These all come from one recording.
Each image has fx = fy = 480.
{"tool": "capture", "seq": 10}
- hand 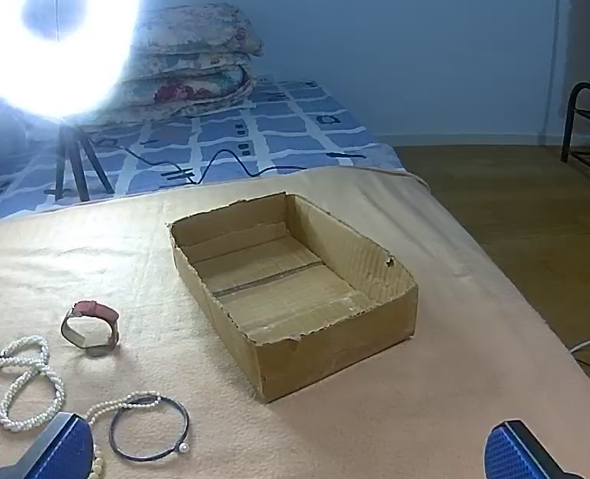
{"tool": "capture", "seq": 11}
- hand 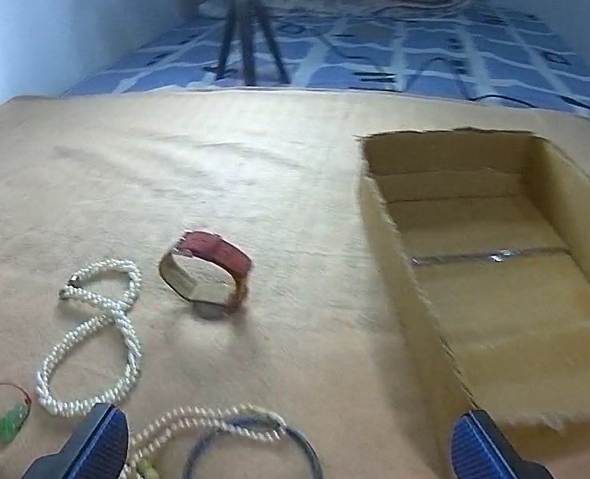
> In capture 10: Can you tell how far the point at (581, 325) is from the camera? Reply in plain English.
Looks like 0.940 m.
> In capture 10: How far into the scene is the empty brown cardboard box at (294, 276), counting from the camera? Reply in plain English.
0.548 m from the camera.
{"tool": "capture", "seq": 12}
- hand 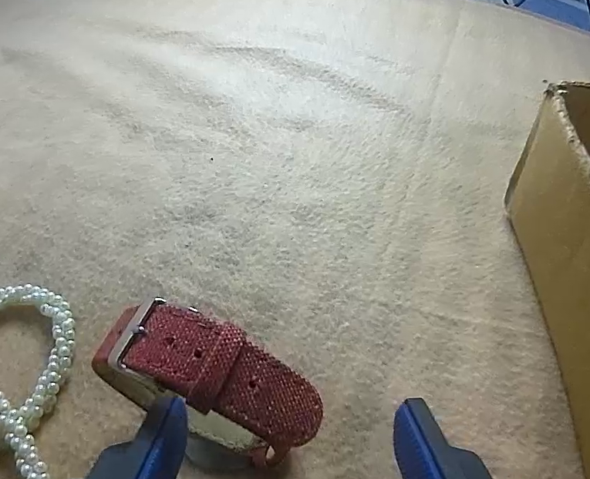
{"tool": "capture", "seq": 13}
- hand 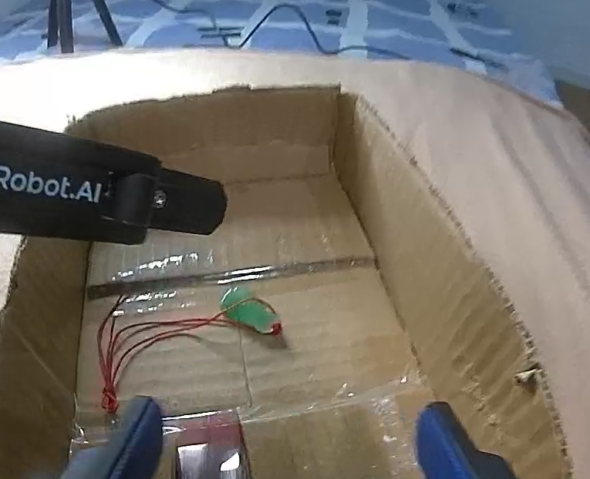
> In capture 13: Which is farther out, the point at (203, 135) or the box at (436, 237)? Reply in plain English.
The point at (203, 135) is farther.
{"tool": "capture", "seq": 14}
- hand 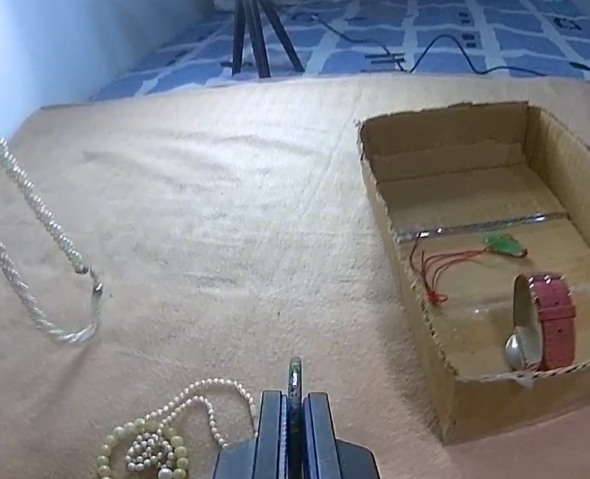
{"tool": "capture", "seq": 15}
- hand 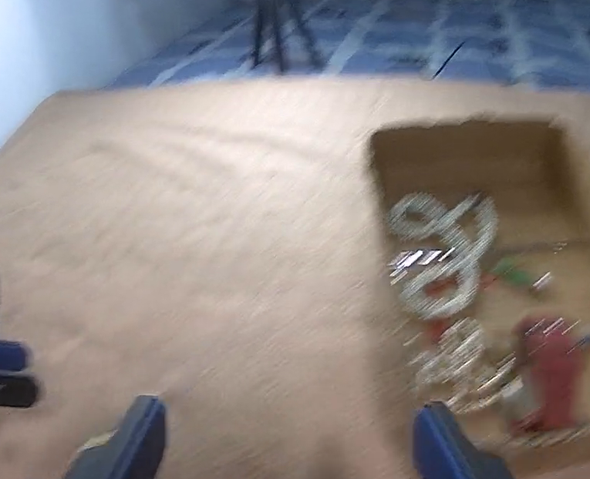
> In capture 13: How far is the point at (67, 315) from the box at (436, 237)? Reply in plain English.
0.170 m
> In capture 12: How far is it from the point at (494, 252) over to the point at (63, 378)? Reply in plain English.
Best guess: 0.173 m.
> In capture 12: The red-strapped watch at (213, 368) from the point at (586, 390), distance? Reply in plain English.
Looks like 0.115 m.
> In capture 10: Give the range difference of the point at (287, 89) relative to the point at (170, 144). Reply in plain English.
That's about 0.526 m.
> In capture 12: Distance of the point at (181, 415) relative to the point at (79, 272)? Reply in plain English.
roughly 0.104 m
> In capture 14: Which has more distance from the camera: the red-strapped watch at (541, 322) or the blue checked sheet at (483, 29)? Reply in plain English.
It's the blue checked sheet.
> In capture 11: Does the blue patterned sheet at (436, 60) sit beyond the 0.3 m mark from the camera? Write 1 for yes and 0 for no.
1
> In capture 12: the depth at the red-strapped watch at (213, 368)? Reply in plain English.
The red-strapped watch at (213, 368) sits about 0.098 m away.
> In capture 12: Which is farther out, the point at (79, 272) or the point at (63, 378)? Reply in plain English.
Looks like the point at (79, 272).
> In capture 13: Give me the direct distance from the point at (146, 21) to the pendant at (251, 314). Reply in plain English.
Looks like 0.587 m.
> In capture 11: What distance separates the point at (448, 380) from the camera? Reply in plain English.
Roughly 0.192 m.
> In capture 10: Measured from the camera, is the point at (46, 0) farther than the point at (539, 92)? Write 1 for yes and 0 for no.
0
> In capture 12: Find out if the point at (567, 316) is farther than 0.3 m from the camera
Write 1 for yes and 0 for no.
0
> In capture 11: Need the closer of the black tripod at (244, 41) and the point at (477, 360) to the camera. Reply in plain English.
Should be the point at (477, 360).
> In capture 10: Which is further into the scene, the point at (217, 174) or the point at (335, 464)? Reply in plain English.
The point at (217, 174) is further.
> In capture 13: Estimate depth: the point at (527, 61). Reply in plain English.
It's roughly 0.575 m from the lens.
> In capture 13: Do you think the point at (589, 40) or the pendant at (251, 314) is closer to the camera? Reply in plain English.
Should be the pendant at (251, 314).
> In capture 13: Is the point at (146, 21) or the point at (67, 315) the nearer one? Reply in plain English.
Should be the point at (67, 315).
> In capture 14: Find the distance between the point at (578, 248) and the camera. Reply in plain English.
0.317 m.
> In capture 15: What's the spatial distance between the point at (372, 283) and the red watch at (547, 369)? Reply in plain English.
About 0.153 m, straight-line.
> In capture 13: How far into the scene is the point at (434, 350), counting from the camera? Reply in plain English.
Estimated at 0.197 m.
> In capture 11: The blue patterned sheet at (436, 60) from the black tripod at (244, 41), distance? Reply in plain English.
Roughly 0.379 m in a straight line.
